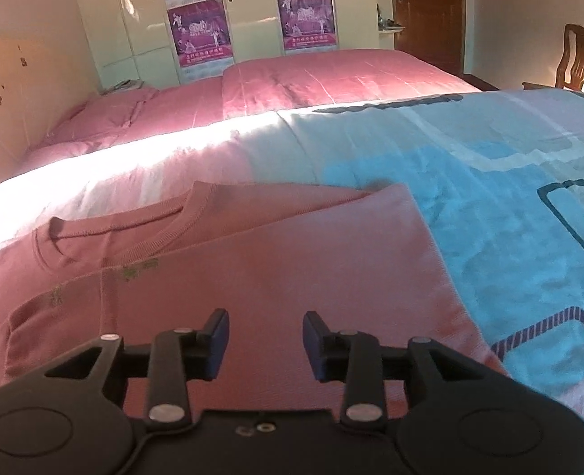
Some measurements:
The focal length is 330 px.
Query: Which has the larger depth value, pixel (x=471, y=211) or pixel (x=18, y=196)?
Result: That would be pixel (x=18, y=196).
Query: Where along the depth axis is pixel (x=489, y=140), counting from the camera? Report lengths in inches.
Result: That's 13.5 in.
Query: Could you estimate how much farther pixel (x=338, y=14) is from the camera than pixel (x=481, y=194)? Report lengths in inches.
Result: Estimated 70.3 in.
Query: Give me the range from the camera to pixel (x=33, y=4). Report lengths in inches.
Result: It's about 41.1 in away.
